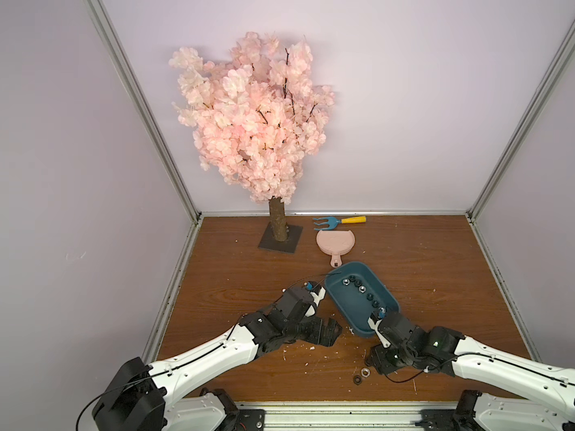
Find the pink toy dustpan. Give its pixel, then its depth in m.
(335, 244), 1.133 m
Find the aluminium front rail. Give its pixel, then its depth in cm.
(284, 425), 76.5 cm
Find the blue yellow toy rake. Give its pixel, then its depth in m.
(330, 223), 1.192 m
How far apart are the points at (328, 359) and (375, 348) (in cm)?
20.4
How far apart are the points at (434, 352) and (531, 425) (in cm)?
20.3
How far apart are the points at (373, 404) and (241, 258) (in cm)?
65.5
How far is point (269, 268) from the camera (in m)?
1.07
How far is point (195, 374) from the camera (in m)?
0.47
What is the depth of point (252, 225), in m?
1.19
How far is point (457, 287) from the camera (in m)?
1.00
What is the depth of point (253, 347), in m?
0.55
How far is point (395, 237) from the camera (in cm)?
115.6
